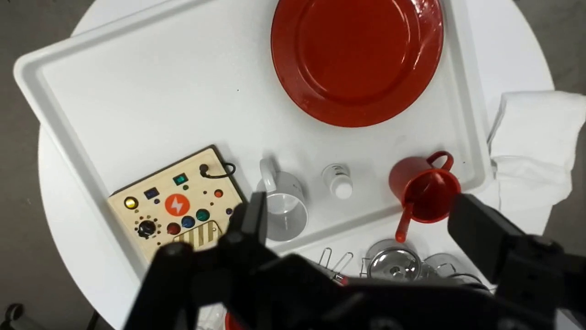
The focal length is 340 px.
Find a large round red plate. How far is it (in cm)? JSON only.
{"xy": [357, 47], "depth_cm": 51.7}
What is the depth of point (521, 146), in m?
0.579
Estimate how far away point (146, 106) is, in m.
0.527
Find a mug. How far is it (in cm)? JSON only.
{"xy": [424, 184], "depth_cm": 55.0}
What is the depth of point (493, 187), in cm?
59.8
